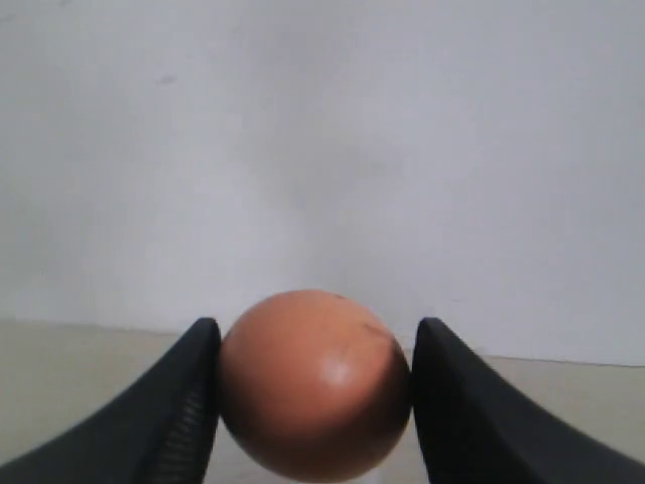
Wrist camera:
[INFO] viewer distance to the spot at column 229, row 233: 0.557 m
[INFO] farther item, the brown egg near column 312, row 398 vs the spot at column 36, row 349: The spot at column 36, row 349
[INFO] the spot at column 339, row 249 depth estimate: 0.510 m
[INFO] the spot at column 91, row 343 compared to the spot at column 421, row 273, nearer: The spot at column 421, row 273
